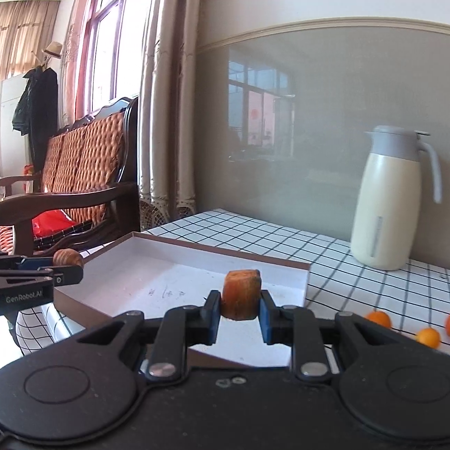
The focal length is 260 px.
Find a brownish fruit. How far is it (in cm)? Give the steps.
Location: (241, 296)
Opposite edges: (238, 320), (243, 269)
Size in the image = sqrt((243 - 238)**2 + (320 - 269)**2) = 51 px
True size ~ 2.8 cm
Depth = focal length * true size / size in the image = 260 * 2.8 / 51 = 14.3 cm
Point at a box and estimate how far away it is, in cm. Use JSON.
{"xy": [148, 274], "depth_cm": 41.8}
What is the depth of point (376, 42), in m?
0.42
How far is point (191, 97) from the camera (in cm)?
71.3
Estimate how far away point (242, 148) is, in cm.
73.4
